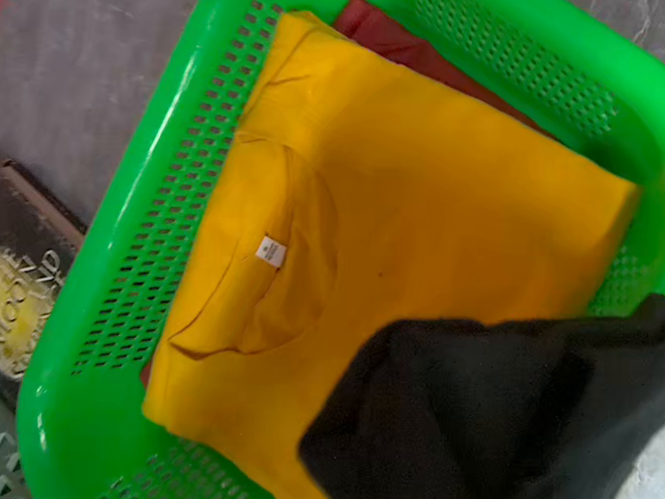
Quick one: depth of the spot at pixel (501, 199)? 272 mm
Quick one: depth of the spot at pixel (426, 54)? 318 mm
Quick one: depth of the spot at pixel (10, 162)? 523 mm
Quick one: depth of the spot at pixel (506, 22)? 226 mm
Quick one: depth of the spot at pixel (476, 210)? 281 mm
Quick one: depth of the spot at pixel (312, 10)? 317 mm
